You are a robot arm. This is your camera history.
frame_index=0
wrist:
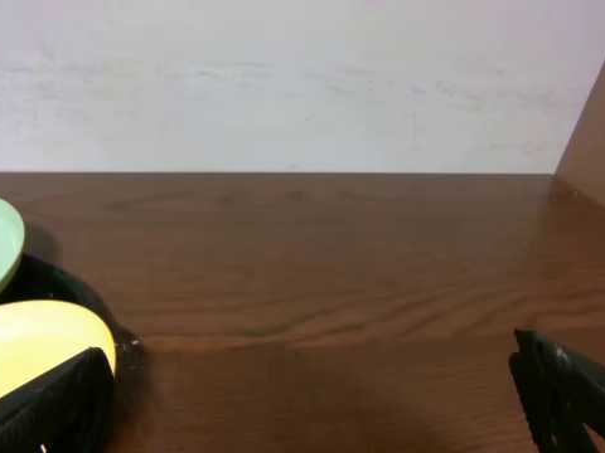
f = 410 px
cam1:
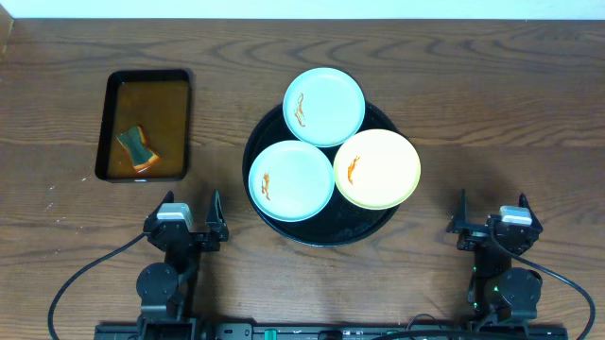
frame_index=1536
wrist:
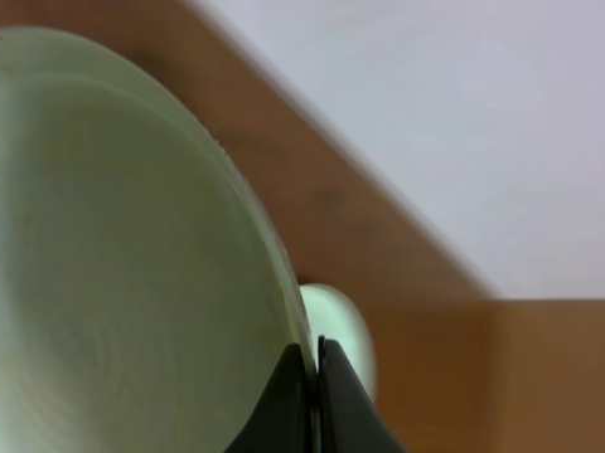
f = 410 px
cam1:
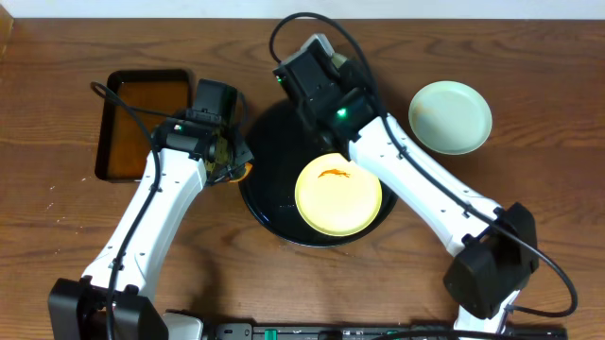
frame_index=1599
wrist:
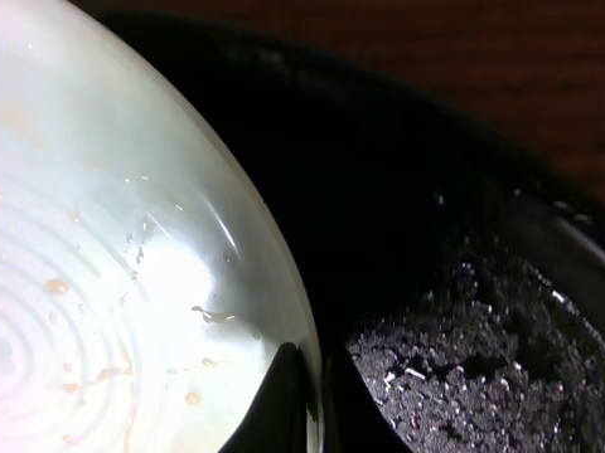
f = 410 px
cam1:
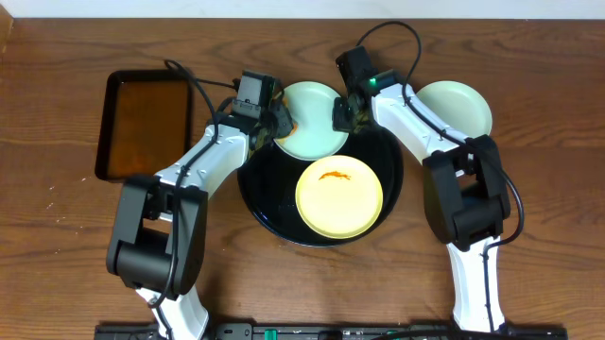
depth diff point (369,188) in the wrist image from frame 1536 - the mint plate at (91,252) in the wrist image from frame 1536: 17.1 inches
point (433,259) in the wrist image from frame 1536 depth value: 26.5 inches
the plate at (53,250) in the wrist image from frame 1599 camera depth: 4.1 inches
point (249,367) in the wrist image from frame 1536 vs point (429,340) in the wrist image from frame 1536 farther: point (429,340) in the wrist image from frame 1536
